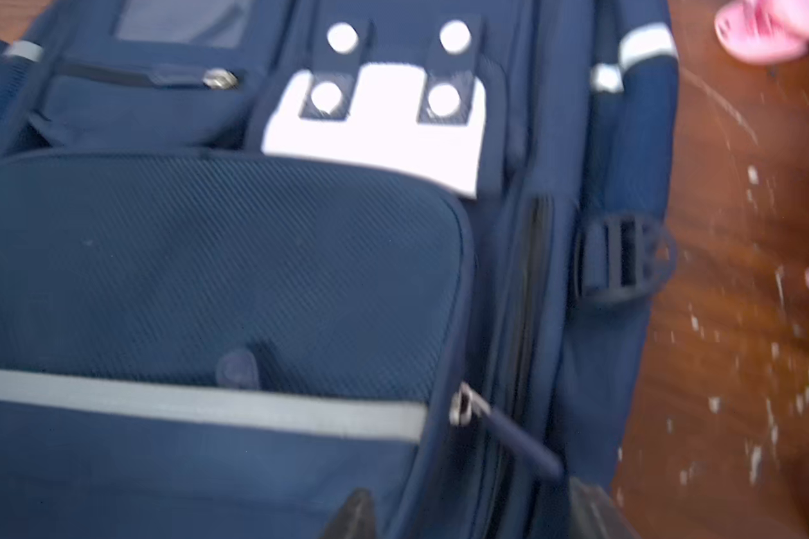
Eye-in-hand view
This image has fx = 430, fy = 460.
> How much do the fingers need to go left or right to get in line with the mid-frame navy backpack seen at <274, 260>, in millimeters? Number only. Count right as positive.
-68
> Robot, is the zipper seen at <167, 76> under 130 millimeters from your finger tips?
No.
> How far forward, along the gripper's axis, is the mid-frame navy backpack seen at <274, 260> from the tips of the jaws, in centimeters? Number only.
9.1
